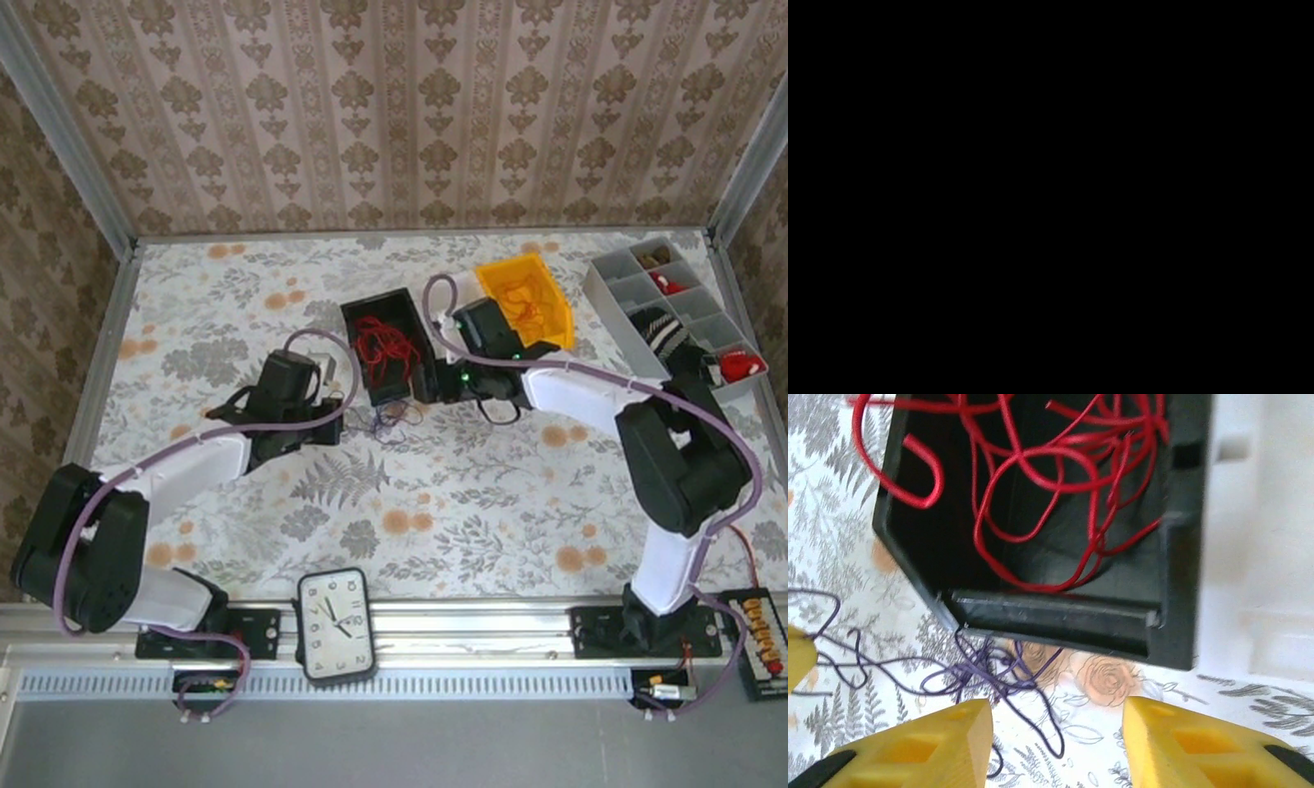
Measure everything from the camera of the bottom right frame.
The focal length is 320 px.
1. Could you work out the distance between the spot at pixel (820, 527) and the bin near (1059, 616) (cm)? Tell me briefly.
About 27.6 cm apart.
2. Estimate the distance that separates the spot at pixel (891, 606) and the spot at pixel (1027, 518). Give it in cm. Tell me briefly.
Best guess: 12.4 cm.
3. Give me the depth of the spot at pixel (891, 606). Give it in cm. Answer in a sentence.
It's 23.2 cm away.
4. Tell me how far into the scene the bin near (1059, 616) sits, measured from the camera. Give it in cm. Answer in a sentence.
I'd estimate 12.6 cm.
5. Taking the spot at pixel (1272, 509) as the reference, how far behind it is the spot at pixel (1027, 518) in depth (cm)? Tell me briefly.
by 5.2 cm
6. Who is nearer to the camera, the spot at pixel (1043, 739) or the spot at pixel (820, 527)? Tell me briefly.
The spot at pixel (1043, 739), I think.
